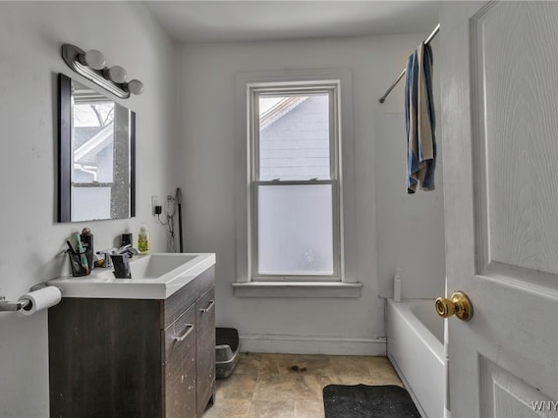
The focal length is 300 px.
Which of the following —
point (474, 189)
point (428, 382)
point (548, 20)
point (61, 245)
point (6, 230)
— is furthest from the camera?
point (428, 382)

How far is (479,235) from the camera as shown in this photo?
661 millimetres

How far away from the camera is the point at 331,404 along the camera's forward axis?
170 cm

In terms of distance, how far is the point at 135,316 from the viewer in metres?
1.10

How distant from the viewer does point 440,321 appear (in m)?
2.17

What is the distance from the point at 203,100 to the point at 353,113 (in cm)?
118

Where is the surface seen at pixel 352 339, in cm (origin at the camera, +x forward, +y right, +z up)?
(228, 55, -99)

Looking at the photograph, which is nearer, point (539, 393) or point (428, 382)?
point (539, 393)

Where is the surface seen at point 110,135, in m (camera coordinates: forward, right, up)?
(1.52, -0.86, 0.37)

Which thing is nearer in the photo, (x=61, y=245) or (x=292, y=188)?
(x=61, y=245)

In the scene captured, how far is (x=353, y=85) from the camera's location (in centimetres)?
232

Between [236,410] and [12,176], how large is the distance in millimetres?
1536

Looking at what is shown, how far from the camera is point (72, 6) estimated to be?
1280 millimetres

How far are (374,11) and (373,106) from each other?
621 millimetres

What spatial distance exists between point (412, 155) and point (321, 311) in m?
1.39

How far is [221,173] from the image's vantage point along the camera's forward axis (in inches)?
93.7

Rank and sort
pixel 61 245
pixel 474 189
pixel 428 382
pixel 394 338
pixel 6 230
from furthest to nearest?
1. pixel 394 338
2. pixel 428 382
3. pixel 61 245
4. pixel 6 230
5. pixel 474 189

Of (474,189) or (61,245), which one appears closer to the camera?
(474,189)

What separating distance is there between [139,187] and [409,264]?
6.46 ft

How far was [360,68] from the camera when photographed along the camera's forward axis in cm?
232

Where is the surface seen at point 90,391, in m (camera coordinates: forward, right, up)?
(1.11, -0.70, -0.68)

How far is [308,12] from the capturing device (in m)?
2.03

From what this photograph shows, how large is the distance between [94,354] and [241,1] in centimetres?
208
